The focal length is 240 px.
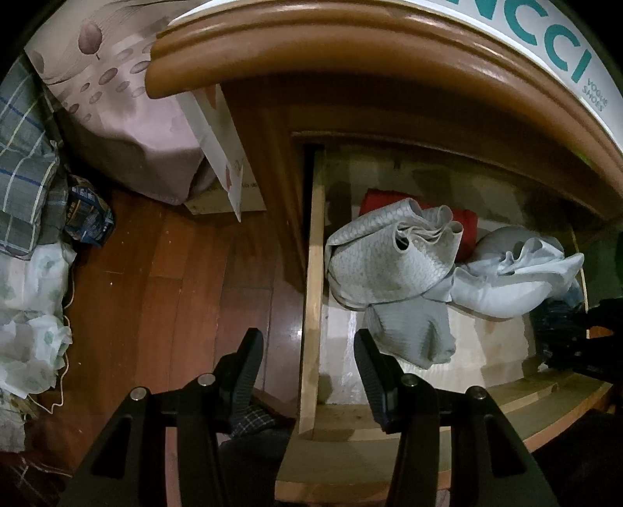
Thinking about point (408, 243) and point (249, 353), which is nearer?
point (249, 353)

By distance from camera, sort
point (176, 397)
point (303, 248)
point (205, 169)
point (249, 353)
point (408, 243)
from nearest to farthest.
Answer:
point (176, 397)
point (249, 353)
point (408, 243)
point (303, 248)
point (205, 169)

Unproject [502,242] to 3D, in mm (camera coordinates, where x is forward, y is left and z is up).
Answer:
(159, -171, 22)

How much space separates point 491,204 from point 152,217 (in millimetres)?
779

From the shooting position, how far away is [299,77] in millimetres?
82

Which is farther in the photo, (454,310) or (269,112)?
(454,310)

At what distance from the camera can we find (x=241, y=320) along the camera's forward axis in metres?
0.49

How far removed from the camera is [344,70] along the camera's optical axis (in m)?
0.05

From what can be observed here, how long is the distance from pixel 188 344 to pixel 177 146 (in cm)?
41.0

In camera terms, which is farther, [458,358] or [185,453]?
[458,358]

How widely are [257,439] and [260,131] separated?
1.307 feet

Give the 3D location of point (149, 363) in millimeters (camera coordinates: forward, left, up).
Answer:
(461, 387, -233)

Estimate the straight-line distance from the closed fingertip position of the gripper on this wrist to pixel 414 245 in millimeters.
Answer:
84

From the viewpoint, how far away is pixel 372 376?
8.7cm

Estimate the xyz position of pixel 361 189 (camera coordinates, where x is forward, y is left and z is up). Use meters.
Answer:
(0.260, -0.061, 0.090)

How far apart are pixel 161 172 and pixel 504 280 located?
0.56 metres

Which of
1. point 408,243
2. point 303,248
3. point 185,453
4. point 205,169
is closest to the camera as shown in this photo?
point 185,453

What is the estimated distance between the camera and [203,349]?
0.47m

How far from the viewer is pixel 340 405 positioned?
19.6 centimetres

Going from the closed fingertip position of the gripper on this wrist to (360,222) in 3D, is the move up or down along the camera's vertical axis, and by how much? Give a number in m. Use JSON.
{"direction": "up", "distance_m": 0.064}

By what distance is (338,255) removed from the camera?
174 millimetres

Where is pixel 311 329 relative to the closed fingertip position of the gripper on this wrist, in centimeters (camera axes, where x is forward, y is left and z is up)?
(2.8, -0.3, -0.7)

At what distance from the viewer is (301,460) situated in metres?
0.11

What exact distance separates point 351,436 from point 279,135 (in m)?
0.20

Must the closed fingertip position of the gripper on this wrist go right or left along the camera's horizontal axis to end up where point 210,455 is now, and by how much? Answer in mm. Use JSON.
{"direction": "left", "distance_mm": 25}

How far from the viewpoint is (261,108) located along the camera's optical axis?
0.10m

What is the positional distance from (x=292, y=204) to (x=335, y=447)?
7.39 inches
